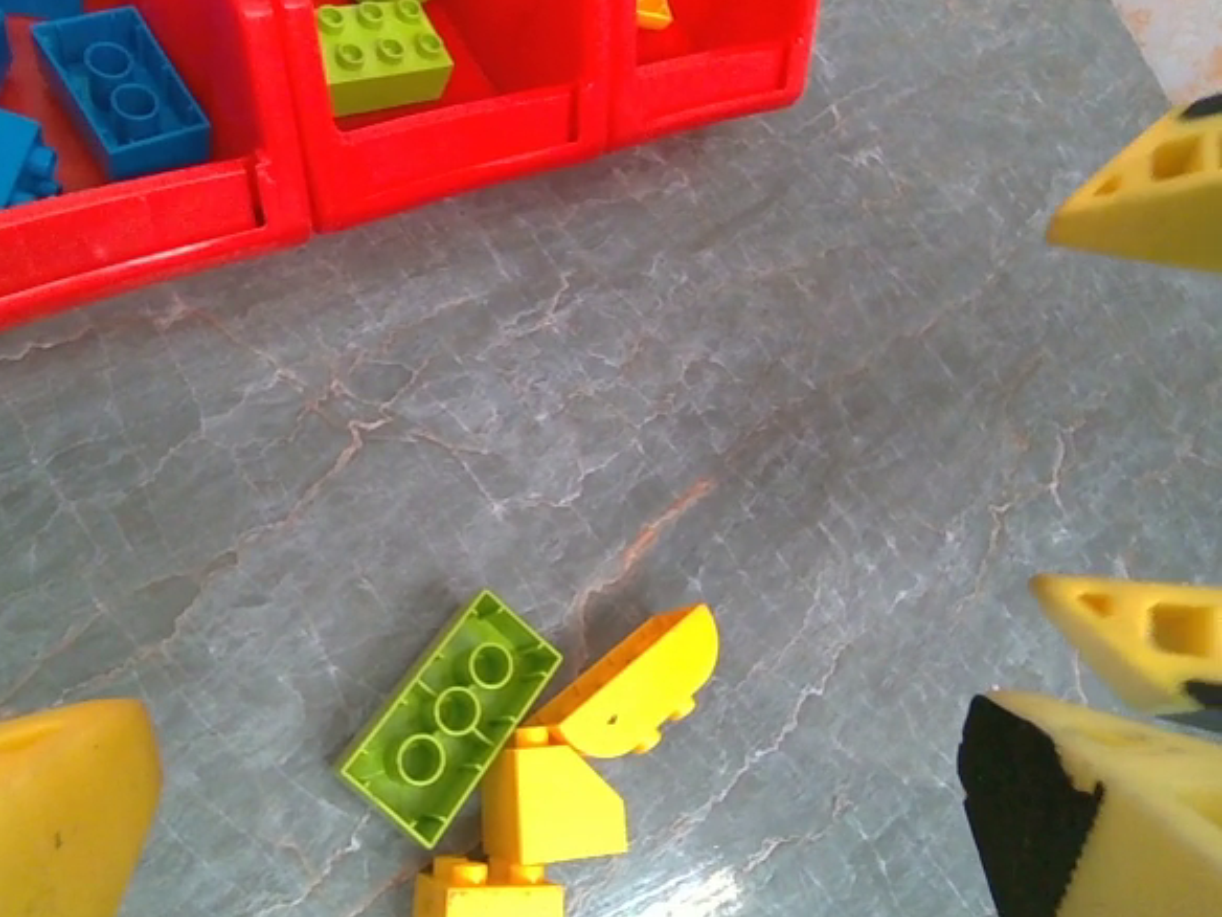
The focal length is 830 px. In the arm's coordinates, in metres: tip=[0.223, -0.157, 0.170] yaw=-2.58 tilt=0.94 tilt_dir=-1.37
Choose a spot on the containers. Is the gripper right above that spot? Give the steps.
Containers: at (438, 149)
Where the gripper would land: (311, 764)
Error right in the image ≈ 0.014 m
Error up in the image ≈ 0.184 m
Image right, in the arm's axes = (cos(yaw), sin(yaw)) = (cos(-2.58), sin(-2.58)) = (-0.846, -0.533)
Image up, in the arm's axes = (-sin(yaw), cos(yaw)) = (0.533, -0.846)
Move = error right * image right + error up * image up = 0.014 * (-0.846, -0.533) + 0.184 * (0.533, -0.846) = (0.086, -0.163) m
Target = tip + move = (0.223, -0.157) + (0.086, -0.163) = (0.309, -0.320) m
Distance to move = sqrt(0.086^2 + (-0.163)^2) = 0.184 m
Lined up (within 0.02 m)? 0.184 >= 0.02, so no
